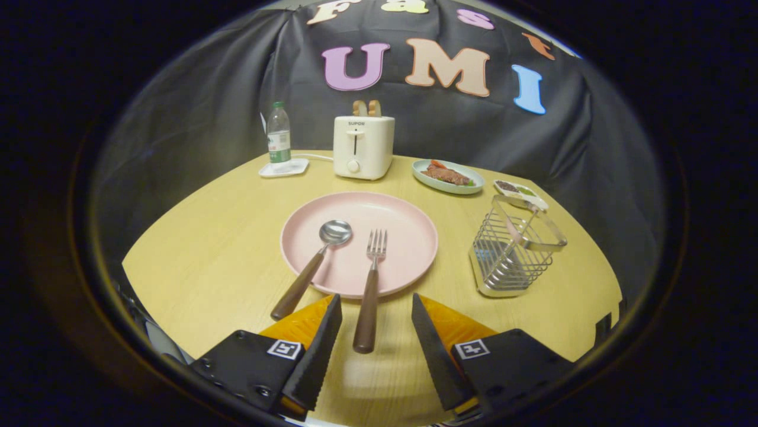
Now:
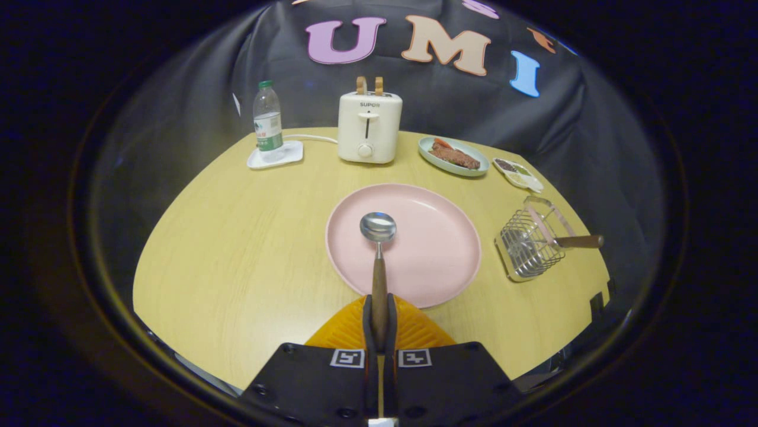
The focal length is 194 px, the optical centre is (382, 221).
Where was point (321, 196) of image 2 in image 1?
[306, 201]
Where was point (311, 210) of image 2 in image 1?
[293, 210]
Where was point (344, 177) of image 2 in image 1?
[333, 188]
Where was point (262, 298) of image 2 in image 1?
[225, 267]
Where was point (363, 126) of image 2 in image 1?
[352, 143]
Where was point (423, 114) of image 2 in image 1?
[430, 142]
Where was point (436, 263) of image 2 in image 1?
[386, 264]
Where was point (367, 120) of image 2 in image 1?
[355, 137]
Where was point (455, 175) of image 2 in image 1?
[444, 192]
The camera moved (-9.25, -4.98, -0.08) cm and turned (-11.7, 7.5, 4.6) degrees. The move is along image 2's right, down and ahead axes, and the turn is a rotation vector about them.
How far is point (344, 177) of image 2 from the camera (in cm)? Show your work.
In image 1: (333, 188)
Lens distortion: too large to triangulate
Depth ≈ 36.6 cm
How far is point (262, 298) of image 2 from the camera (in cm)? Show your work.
In image 1: (225, 267)
Lens distortion: too large to triangulate
Depth ≈ 17.6 cm
